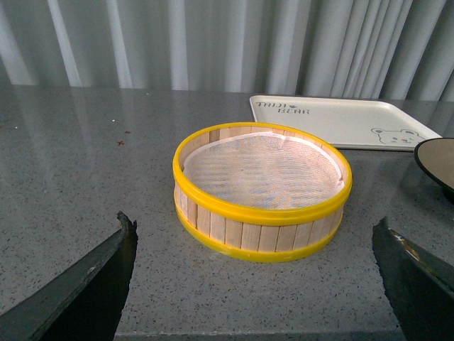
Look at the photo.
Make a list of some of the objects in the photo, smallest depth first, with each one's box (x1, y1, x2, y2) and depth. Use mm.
1. yellow round wooden basket: [172, 122, 353, 262], 354 mm
2. white rectangular tray: [250, 95, 441, 151], 647 mm

